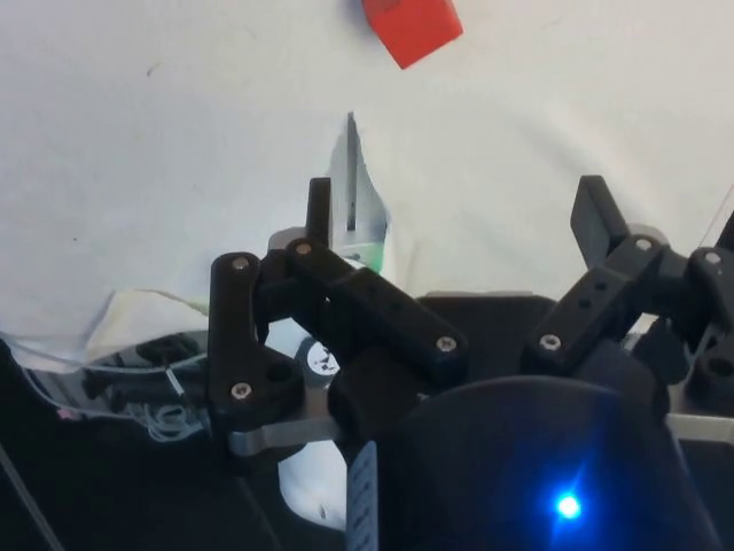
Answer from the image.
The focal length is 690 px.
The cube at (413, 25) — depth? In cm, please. About 46.0 cm.
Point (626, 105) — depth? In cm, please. About 61.6 cm.
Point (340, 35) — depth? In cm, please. About 51.7 cm.
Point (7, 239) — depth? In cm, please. About 64.5 cm.
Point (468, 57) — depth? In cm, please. About 55.0 cm.
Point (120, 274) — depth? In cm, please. About 71.0 cm.
